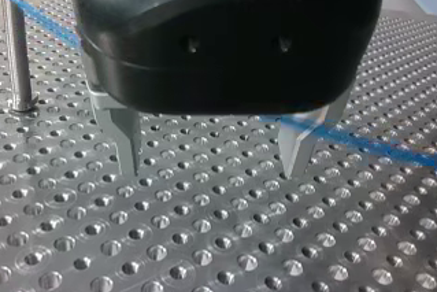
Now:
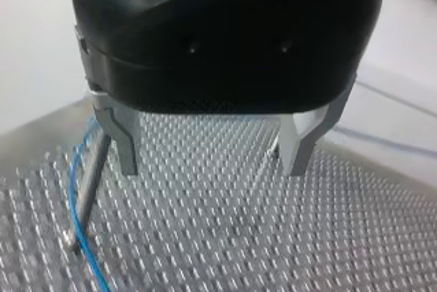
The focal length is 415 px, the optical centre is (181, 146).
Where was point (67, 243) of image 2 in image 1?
[17, 111]
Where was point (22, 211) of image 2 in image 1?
out of view
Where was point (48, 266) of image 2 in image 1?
[4, 133]
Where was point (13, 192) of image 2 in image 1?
out of view
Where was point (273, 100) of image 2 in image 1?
on the gripper
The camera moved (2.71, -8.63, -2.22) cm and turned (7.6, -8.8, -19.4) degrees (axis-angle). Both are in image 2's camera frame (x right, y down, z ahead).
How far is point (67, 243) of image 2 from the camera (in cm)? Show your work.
In image 1: (17, 111)
Lens distortion: small
With the camera's turn undone = (17, 111) rotated by (-7.6, 8.8, 19.4) degrees = (98, 126)
Shift in y = 126 - 243 = -117 px
Pixels from centre = 126 - 146 = -20 px
Depth = (focal length * move down - pixels from centre * move ahead) / shift = (415 * (-8.63) - (-20) * (-2.22)) / (-117) = (-3581.45 - 44.4) / (-117) = -3625.85 / (-117) = 31.0 cm
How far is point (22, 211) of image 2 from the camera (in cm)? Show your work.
In image 1: out of view, so can't triangulate
Depth: about 32.7 cm
